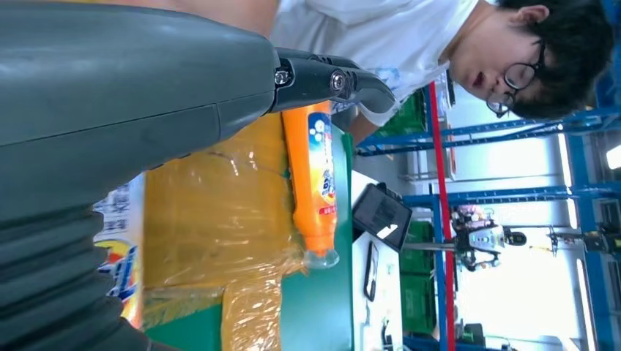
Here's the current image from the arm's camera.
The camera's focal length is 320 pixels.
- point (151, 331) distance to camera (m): 0.301
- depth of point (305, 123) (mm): 518
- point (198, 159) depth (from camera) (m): 0.371
